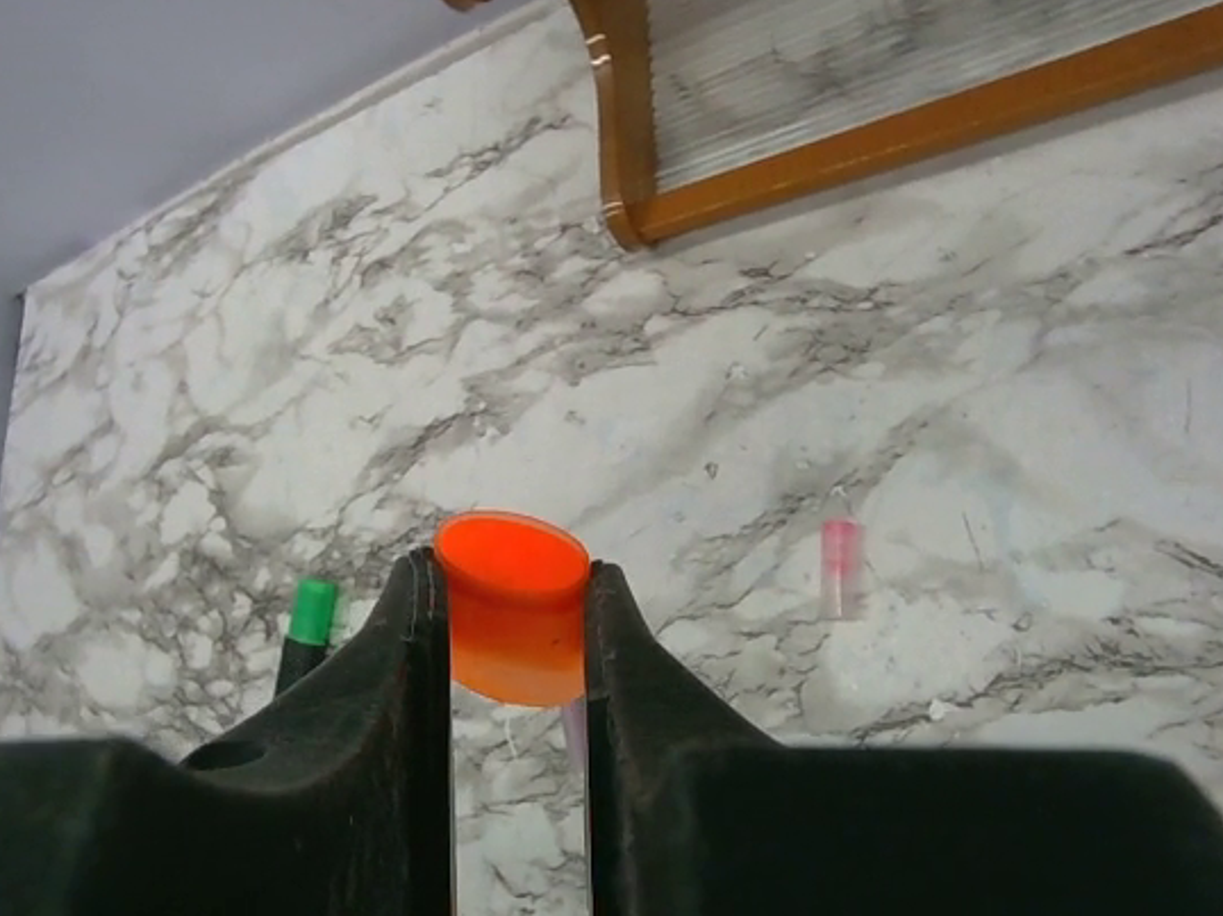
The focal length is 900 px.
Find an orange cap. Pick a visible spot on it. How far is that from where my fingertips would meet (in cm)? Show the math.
Where the fingertips would meet: pixel (524, 585), depth ≈ 14.9 cm
Orange cap: pixel (514, 603), depth ≈ 13.3 cm
Ahead = object depth - fingertip depth = 13.3 - 14.9 = -1.6 cm
Right of the fingertips ≈ -0.1 cm
Down from the fingertips ≈ 0.1 cm
Distance = sqrt(ahead^2 + right^2 + down^2) = sqrt((-1.6)^2 + (-0.1)^2 + 0.1^2) = 1.6 cm
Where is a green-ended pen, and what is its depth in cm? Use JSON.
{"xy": [312, 617], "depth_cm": 49.6}
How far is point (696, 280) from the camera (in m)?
0.423
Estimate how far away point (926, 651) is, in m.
0.334
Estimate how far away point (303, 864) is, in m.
0.059
